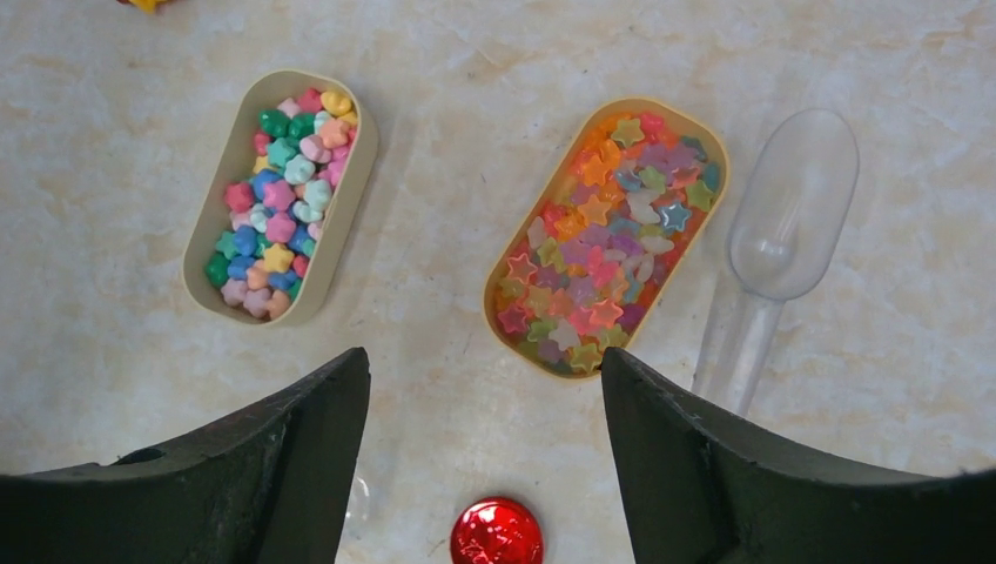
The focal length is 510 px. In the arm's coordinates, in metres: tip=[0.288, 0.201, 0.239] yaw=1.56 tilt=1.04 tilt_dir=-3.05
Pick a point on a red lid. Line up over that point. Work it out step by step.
Red lid: at (496, 537)
Going straight down, the gripper lands at: (536, 364)
Offset right in the picture ≈ -0.033 m
Offset up in the picture ≈ -0.119 m
Picture right, in the arm's axes = (cos(yaw), sin(yaw)) = (cos(1.56), sin(1.56)) = (0.011, 1.000)
Picture up, in the arm's axes = (-sin(yaw), cos(yaw)) = (-1.000, 0.011)
Move = offset right * picture right + offset up * picture up = -0.033 * (0.011, 1.000) + (-0.119) * (-1.000, 0.011) = (0.119, -0.034) m
New position = tip + move = (0.288, 0.201) + (0.119, -0.034) = (0.407, 0.167) m
Length of the move = sqrt(0.119^2 + (-0.034)^2) = 0.124 m
Already lined up (within 0.02 m)? 0.124 >= 0.02, so no
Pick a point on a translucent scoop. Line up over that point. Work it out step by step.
Translucent scoop: at (800, 187)
Going straight down, the gripper lands at: (536, 364)
Offset right in the picture ≈ 0.166 m
Offset up in the picture ≈ 0.109 m
Picture right, in the arm's axes = (cos(yaw), sin(yaw)) = (cos(1.56), sin(1.56)) = (0.011, 1.000)
Picture up, in the arm's axes = (-sin(yaw), cos(yaw)) = (-1.000, 0.011)
Move = offset right * picture right + offset up * picture up = 0.166 * (0.011, 1.000) + 0.109 * (-1.000, 0.011) = (-0.107, 0.167) m
New position = tip + move = (0.288, 0.201) + (-0.107, 0.167) = (0.181, 0.368) m
Length of the move = sqrt((-0.107)^2 + 0.167^2) = 0.198 m
Already lined up (within 0.02 m)? 0.198 >= 0.02, so no
